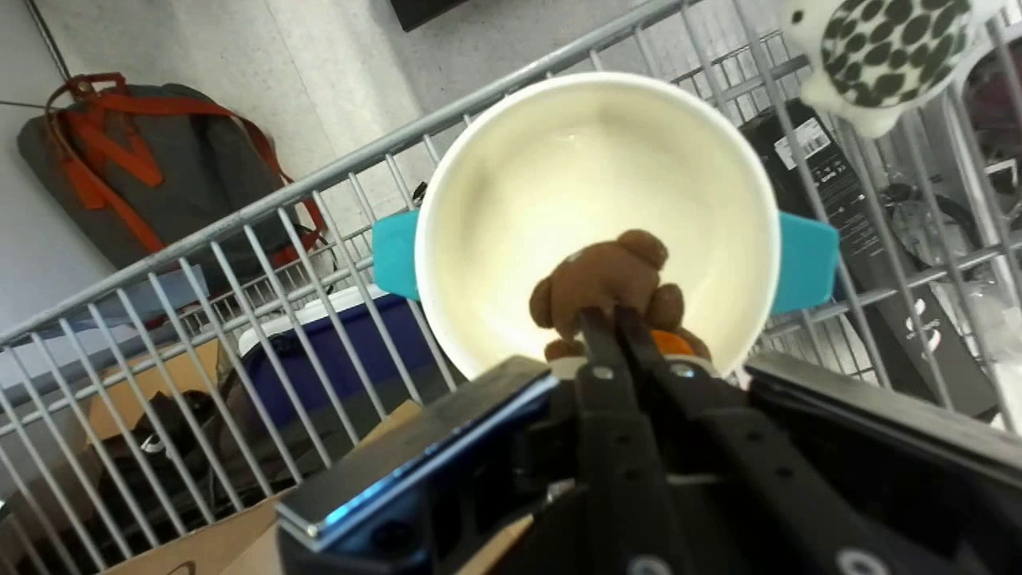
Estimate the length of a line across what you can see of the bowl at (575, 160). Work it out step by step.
Physical size ~ 12.3 cm
Edge pixels: (416, 227), (779, 218)
Size in the image = sqrt((779 - 416)**2 + (227 - 218)**2) = 363 px
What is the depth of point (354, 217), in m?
0.981
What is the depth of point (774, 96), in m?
0.238
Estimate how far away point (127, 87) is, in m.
0.834
